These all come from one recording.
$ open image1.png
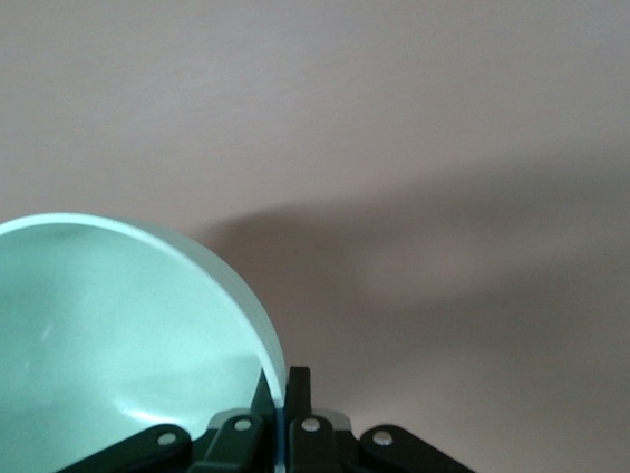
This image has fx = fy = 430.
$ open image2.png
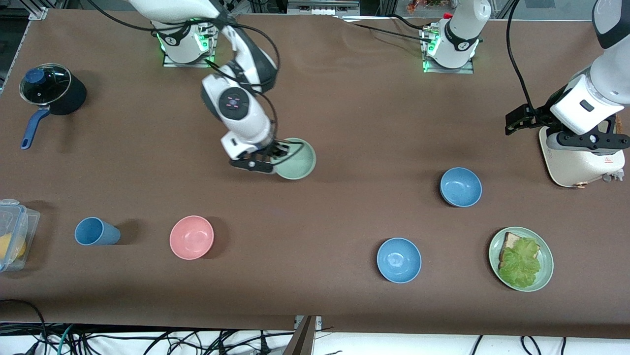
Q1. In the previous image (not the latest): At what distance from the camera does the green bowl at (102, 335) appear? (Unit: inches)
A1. 7.2 inches

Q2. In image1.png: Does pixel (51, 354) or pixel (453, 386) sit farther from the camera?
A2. pixel (453, 386)

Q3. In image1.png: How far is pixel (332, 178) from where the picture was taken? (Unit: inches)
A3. 9.5 inches

